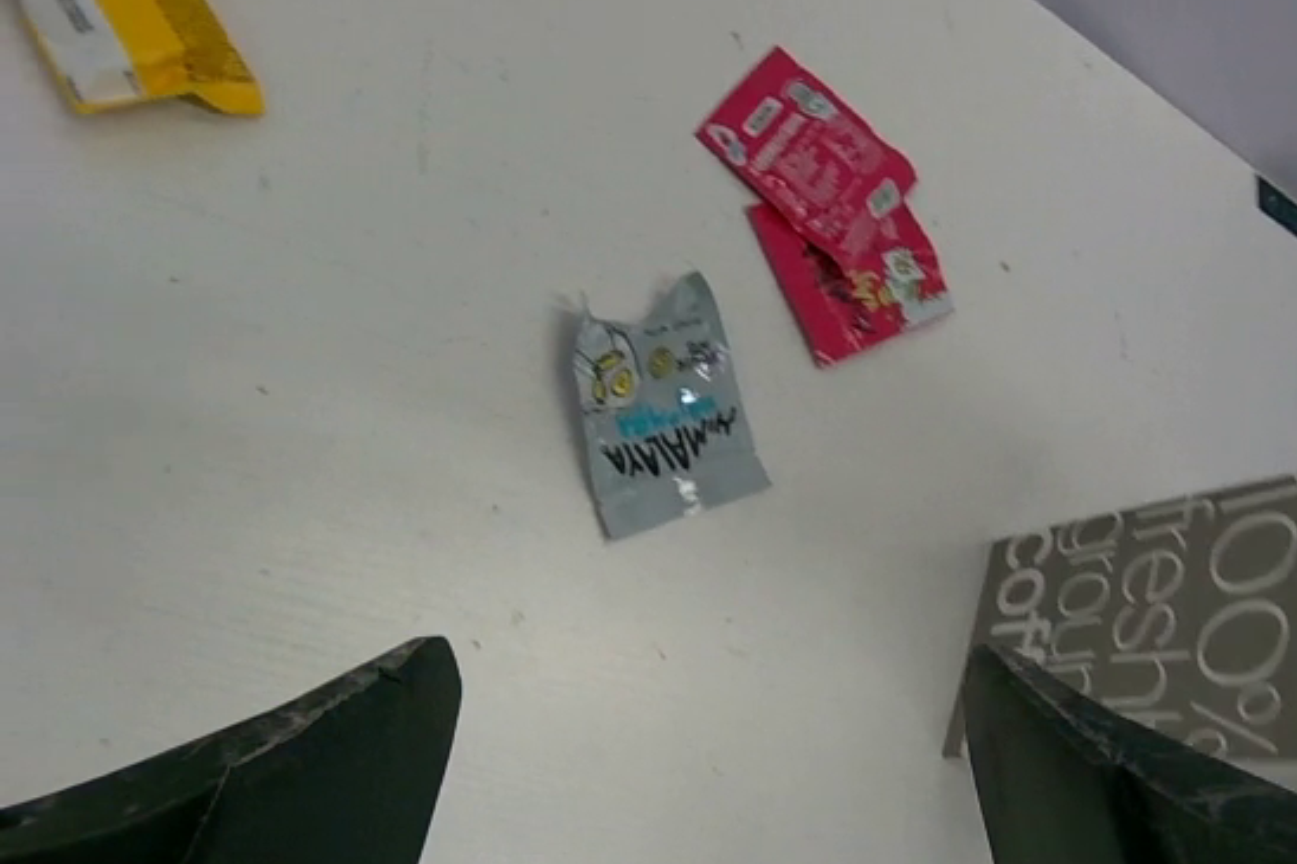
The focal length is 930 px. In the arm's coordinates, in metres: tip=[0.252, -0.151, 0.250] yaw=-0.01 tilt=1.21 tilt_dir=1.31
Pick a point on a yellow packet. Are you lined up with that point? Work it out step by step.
Yellow packet: at (124, 41)
Spot straight below the gripper: (372, 734)
Error right in the image ≈ -0.111 m
Error up in the image ≈ 0.230 m
Image right, in the arm's axes = (cos(yaw), sin(yaw)) = (cos(-0.01), sin(-0.01)) = (1.000, -0.010)
Image up, in the arm's axes = (-sin(yaw), cos(yaw)) = (0.010, 1.000)
Move = error right · image right + error up · image up = -0.111 · (1.000, -0.010) + 0.230 · (0.010, 1.000) = (-0.109, 0.231) m
Goal = tip + move = (0.252, -0.151) + (-0.109, 0.231) = (0.143, 0.080) m
Length of the move = √((-0.109)² + 0.231²) = 0.255 m
Lined up (within 0.02 m)? 0.255 ≥ 0.02, so no
